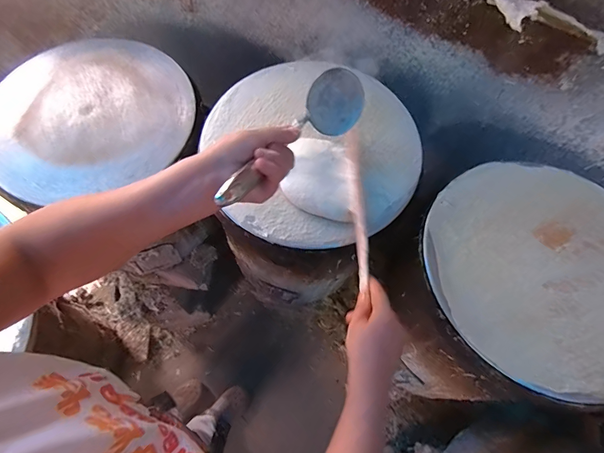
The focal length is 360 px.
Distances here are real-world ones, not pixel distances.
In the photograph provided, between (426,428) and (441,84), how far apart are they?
103.9cm

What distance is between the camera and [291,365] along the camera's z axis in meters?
1.299

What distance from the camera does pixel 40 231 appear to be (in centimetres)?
30.0

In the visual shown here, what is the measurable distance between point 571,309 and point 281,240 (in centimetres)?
42.8

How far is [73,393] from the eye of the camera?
0.278 meters

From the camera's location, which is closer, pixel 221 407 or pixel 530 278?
pixel 530 278

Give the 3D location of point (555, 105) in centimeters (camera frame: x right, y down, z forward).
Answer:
(46.1, -22.2, 69.0)

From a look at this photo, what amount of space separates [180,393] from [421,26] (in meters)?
1.260

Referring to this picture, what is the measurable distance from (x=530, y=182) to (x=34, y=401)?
0.705m

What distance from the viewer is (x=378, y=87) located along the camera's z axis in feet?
2.127

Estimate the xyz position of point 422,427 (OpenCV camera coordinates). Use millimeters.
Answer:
(387, 656, 1198)

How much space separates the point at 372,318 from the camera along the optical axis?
1.496 ft

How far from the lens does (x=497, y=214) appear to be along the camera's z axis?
0.596 meters

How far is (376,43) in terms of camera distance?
0.733 m

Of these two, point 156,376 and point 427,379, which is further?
point 156,376

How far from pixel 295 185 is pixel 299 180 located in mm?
11

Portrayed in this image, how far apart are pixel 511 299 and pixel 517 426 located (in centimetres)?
40.8

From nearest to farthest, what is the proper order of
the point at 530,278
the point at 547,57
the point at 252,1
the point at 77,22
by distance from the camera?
the point at 530,278 → the point at 547,57 → the point at 252,1 → the point at 77,22

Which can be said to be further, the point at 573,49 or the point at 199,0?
the point at 199,0

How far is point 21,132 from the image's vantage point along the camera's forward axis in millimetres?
615

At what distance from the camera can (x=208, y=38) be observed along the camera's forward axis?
0.858 metres

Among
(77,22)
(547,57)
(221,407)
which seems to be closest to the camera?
(547,57)

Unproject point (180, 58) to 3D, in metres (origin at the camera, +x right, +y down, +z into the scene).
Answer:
(-0.324, -0.444, 0.926)
